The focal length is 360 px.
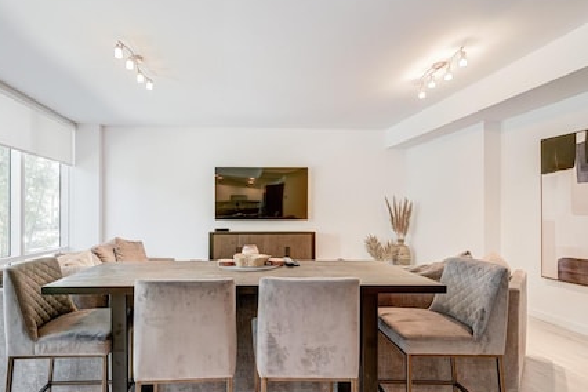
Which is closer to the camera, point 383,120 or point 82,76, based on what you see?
point 82,76

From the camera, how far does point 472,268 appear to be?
2106 mm

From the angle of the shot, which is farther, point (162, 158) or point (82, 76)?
point (162, 158)

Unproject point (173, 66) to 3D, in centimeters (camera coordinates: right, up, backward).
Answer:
(-119, 125, -339)

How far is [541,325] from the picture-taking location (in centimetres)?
416

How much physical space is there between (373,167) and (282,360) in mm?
5281

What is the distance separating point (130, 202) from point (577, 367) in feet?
18.6

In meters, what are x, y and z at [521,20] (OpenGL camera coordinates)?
(1.60, 1.26, -2.89)

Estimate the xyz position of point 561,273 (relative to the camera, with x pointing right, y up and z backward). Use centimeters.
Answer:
(267, -81, -405)

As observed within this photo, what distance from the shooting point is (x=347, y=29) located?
2867mm

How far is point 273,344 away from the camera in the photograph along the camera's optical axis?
1.53 m

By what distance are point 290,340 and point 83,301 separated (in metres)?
1.57

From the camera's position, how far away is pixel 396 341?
6.39 ft

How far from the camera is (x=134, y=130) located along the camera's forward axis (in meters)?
5.72

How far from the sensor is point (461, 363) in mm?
2452

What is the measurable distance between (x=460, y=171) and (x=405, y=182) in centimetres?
136

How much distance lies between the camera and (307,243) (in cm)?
598

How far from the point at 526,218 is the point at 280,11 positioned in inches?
146

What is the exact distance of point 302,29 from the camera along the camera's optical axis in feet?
9.27

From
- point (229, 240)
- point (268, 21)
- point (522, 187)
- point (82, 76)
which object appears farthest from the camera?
point (229, 240)

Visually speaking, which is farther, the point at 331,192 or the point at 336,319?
the point at 331,192

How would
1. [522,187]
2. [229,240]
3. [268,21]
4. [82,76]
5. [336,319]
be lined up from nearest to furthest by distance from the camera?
1. [336,319]
2. [268,21]
3. [82,76]
4. [522,187]
5. [229,240]

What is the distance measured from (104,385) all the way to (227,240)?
415cm
